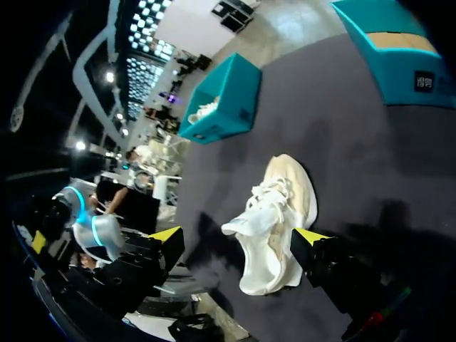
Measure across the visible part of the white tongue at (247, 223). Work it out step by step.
Physical size ≈ 8.6 cm
Endpoints: (221, 230), (277, 216)
Size in the image = √((277 − 221)² + (230 − 216)²) = 58 px
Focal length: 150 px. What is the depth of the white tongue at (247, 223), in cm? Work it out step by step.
Depth = focal length × physical size / size in the image = 150 × 8.6 / 58 = 22.2 cm
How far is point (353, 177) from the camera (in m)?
0.217
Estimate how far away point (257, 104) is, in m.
0.485
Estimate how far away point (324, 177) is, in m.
0.266
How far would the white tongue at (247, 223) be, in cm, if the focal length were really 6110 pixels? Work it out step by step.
Depth = focal length × physical size / size in the image = 6110 × 8.6 / 58 = 906.0 cm
